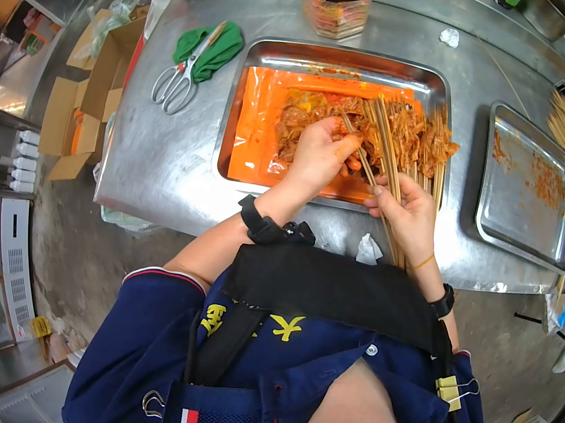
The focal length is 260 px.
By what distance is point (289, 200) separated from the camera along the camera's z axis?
0.945ft

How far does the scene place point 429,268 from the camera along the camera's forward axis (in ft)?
0.910

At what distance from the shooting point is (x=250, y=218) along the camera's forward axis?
0.299m

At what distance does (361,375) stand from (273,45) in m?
0.512

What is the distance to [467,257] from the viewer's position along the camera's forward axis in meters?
0.384

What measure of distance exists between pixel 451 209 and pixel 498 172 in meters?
0.148

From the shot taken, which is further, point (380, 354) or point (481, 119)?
point (481, 119)

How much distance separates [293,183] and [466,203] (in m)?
0.354

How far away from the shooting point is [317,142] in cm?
28.6

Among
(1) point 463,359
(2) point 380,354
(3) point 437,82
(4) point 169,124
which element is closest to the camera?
(2) point 380,354

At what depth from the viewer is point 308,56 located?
1.379 feet

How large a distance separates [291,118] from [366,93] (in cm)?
14.6

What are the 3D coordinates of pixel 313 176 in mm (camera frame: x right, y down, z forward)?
(34, -38, 279)

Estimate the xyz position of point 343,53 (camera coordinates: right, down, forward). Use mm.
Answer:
(114, -296, 405)

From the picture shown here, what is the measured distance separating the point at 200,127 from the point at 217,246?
26.6cm

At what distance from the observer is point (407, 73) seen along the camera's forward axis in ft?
1.342

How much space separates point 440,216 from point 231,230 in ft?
1.224

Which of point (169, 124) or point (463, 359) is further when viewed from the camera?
point (169, 124)

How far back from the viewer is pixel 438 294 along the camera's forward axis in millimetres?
276

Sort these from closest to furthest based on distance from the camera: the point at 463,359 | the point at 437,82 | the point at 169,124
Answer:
the point at 463,359, the point at 437,82, the point at 169,124

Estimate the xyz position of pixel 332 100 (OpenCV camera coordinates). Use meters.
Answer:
(0.089, -0.199, 0.422)

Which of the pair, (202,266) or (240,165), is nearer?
(202,266)

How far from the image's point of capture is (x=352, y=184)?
0.399 m
